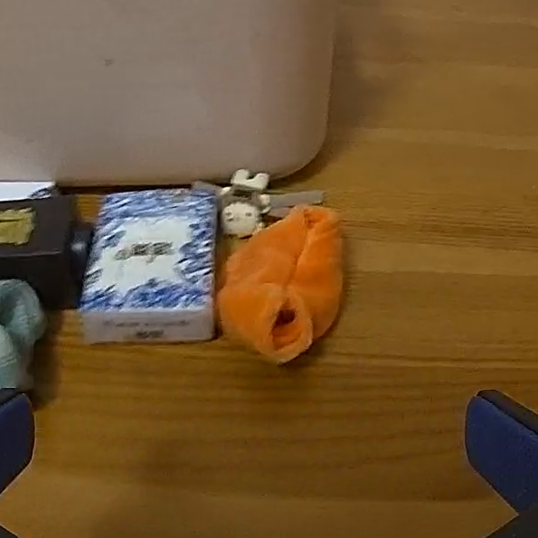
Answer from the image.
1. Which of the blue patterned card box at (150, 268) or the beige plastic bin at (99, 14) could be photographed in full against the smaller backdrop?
the blue patterned card box
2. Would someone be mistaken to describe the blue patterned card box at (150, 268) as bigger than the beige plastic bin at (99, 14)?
yes
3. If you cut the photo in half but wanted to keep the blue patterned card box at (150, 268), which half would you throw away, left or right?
right
